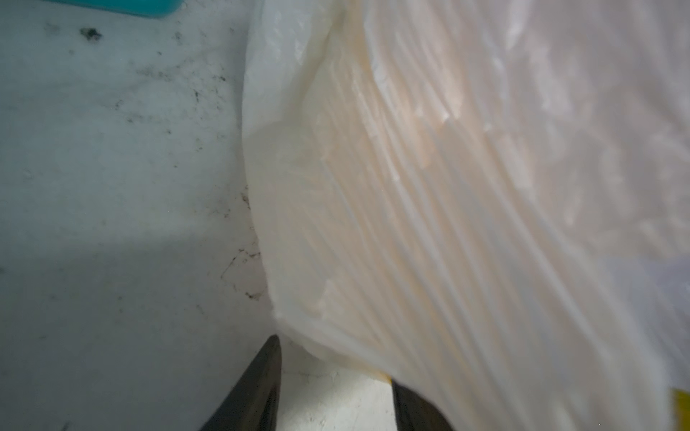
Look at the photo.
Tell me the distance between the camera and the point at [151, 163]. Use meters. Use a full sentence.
Relative to the camera, the point at [151, 163] sits at a depth of 0.097 m.

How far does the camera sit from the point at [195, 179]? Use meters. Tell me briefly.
The depth of the point at [195, 179] is 0.104 m.

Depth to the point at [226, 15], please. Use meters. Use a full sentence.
Relative to the camera, the point at [226, 15] sits at a depth of 0.125 m.

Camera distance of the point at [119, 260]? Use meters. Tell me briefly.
The point at [119, 260] is at a depth of 0.086 m.

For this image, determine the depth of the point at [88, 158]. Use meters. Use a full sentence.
From the lens, the point at [88, 158] is about 0.087 m away.

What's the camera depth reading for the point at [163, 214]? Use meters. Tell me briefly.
The point at [163, 214] sits 0.096 m from the camera.

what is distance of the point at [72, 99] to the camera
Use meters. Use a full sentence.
From the lens, the point at [72, 99] is about 0.087 m away.

